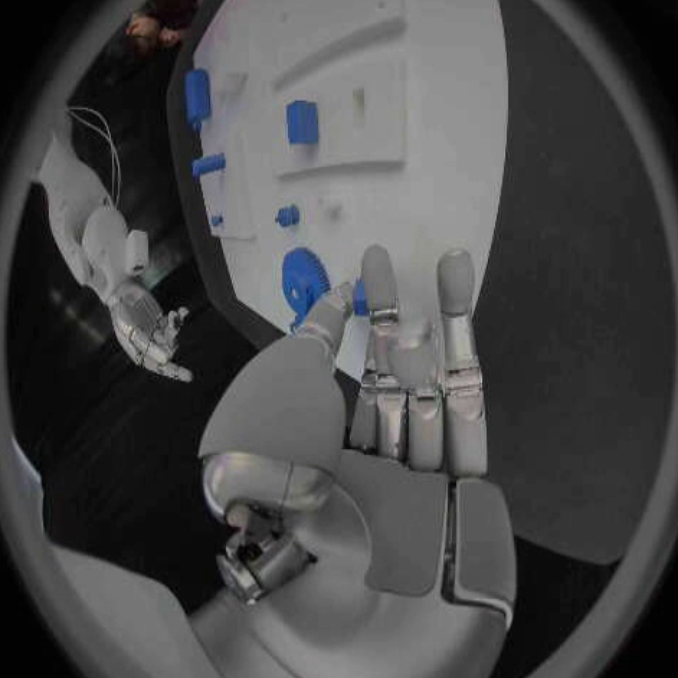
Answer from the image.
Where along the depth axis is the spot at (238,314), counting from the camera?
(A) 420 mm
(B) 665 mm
(A) 420 mm

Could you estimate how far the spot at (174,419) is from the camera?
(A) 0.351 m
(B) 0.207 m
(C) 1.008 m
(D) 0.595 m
(D) 0.595 m

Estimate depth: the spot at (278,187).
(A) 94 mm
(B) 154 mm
(B) 154 mm

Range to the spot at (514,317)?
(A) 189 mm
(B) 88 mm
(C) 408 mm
(B) 88 mm

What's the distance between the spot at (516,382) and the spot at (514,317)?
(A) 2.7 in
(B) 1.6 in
(B) 1.6 in

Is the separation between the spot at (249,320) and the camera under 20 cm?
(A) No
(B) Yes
(A) No

